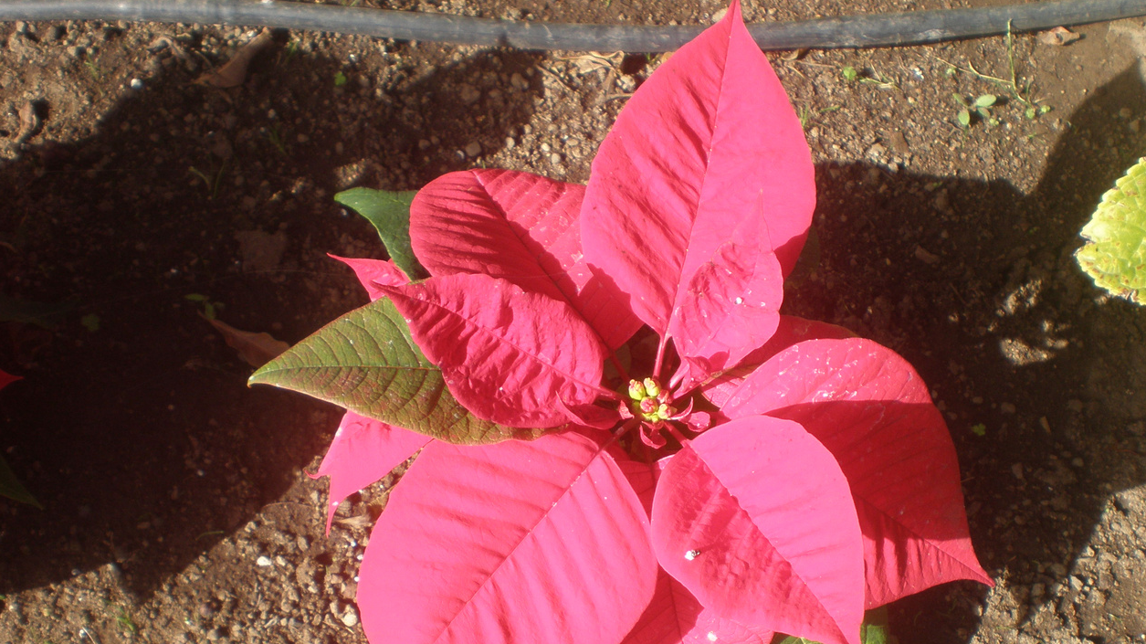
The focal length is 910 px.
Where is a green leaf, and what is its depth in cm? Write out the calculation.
Pixel: (381, 377)
Edge pixels: (297, 343), (530, 438)
Size in the image = sqrt((530 - 297)^2 + (438 - 343)^2) = 252 px
Actual size ≈ 8.6 cm
Depth = focal length * actual size / size in the image = 910 * 8.6 / 252 = 31.1 cm
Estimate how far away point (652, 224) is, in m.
0.33
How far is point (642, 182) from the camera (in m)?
0.33
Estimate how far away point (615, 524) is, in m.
0.32
